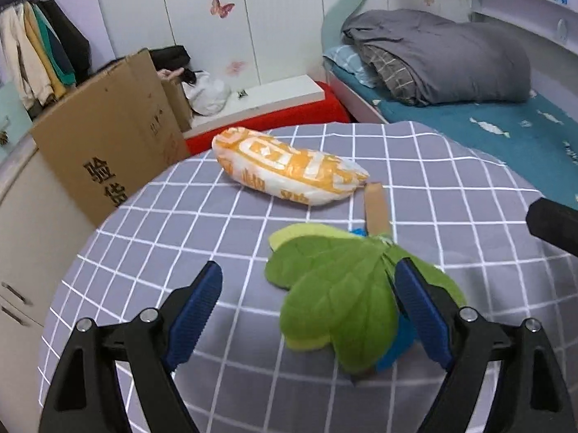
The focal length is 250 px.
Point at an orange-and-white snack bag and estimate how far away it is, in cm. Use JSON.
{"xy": [289, 168], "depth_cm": 18.5}
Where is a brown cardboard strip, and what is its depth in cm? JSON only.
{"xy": [376, 209], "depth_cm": 18.8}
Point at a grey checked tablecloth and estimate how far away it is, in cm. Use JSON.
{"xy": [182, 217], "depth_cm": 21.5}
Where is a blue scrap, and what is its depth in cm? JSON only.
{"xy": [396, 344], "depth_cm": 11.0}
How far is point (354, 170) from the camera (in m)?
0.19
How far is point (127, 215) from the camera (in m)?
0.23
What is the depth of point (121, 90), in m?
0.52
